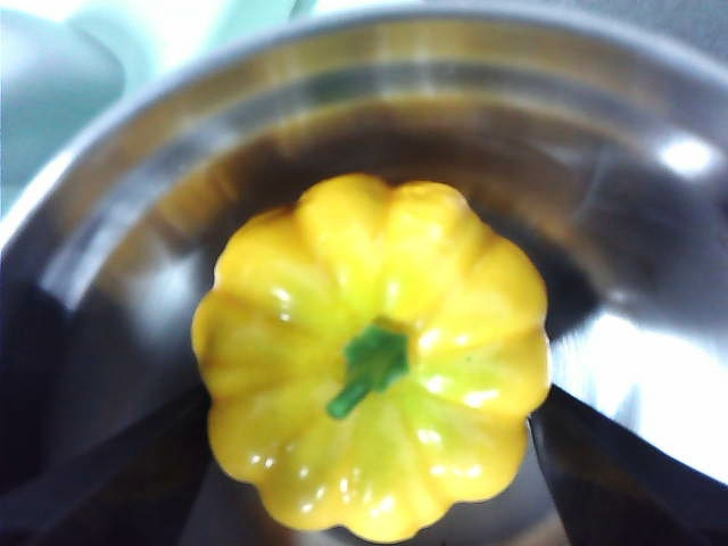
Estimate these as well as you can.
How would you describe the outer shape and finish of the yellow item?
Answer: It is glossy, with rounded ribs that give it a scalloped edge.
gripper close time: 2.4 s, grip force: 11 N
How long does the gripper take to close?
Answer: 2.4 s
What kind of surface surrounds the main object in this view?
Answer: Shiny, reflective metal
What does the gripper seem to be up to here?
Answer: It seems to be picking up or placing a toy-like squash in a metal bowl or pan.
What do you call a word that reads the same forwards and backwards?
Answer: A palindrome
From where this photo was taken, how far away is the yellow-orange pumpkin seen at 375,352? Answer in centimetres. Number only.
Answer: 10.1
